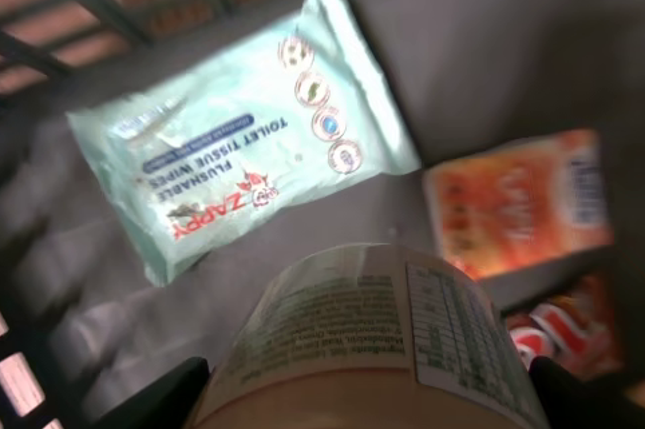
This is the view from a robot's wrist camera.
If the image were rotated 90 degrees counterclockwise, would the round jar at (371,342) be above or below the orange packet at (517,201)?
below
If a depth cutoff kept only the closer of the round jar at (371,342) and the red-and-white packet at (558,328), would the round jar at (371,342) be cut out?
no
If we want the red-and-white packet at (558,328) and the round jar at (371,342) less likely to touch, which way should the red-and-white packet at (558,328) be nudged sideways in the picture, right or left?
right
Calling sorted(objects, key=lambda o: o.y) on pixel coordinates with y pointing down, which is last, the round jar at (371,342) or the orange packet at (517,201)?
the round jar
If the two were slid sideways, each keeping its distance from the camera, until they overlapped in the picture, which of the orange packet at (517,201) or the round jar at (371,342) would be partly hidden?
the orange packet
